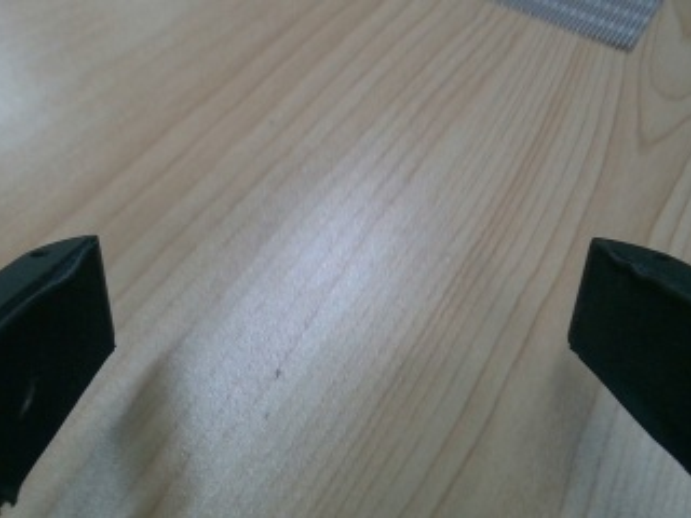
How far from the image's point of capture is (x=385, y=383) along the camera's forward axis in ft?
0.368

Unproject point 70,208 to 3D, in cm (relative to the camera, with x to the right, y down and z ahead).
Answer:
(-8.0, -1.5, 13.0)

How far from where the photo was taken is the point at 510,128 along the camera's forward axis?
160mm

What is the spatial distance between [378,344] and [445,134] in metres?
0.077

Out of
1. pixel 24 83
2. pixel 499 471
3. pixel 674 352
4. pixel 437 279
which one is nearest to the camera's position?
pixel 674 352

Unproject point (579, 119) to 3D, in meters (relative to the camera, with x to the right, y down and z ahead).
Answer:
(0.079, -0.047, 0.164)

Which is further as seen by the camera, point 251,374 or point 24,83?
point 24,83

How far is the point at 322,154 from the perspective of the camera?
14.8 cm

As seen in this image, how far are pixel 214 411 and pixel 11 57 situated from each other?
0.153m

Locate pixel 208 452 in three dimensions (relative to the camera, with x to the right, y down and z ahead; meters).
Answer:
(-0.030, 0.043, 0.101)

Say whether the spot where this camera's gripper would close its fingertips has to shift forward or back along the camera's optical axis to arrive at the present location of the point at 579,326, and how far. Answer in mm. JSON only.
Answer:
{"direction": "back", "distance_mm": 20}

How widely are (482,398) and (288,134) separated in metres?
0.097

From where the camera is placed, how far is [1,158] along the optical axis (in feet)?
0.450

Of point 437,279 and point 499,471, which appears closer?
point 499,471

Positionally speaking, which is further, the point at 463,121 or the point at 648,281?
the point at 463,121

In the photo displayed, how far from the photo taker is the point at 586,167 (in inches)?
6.03

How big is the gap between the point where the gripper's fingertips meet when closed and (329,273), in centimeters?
1.5

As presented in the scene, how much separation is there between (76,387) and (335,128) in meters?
0.111

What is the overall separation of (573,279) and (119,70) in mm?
163

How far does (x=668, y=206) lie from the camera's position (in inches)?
5.79

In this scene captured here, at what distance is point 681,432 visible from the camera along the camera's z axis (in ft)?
0.234

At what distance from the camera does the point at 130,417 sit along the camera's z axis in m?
0.103

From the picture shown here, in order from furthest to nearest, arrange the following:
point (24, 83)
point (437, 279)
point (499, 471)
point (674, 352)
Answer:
point (24, 83) → point (437, 279) → point (499, 471) → point (674, 352)

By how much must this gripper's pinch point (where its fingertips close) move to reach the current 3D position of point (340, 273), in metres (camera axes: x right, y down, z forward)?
(-0.003, 0.002, 0.014)

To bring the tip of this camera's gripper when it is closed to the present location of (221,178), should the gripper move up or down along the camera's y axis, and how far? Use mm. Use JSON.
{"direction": "up", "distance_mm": 27}

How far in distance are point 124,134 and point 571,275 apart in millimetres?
140

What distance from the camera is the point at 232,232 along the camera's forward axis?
130mm
